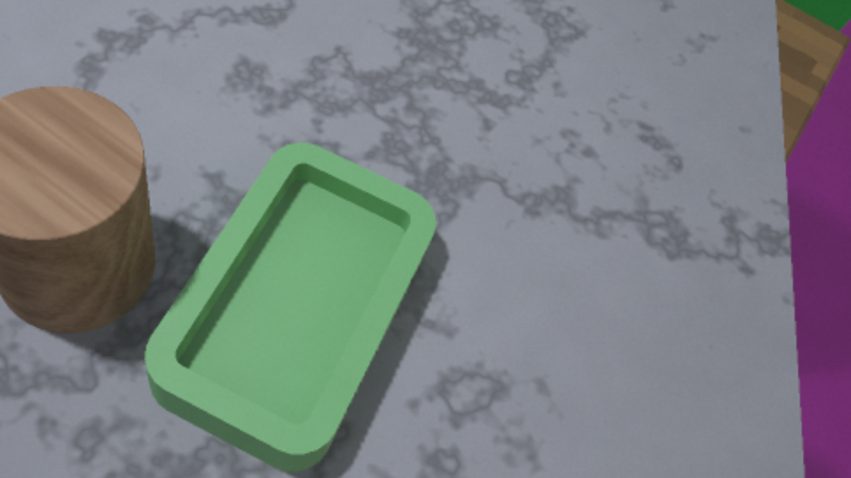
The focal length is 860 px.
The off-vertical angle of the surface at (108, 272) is 0 deg.
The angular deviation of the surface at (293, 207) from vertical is 90 deg.
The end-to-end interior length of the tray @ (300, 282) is 7.9 cm.
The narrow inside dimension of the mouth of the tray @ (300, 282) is 4.2 cm.
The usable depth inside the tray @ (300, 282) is 1.0 cm.
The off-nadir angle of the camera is 32 deg.
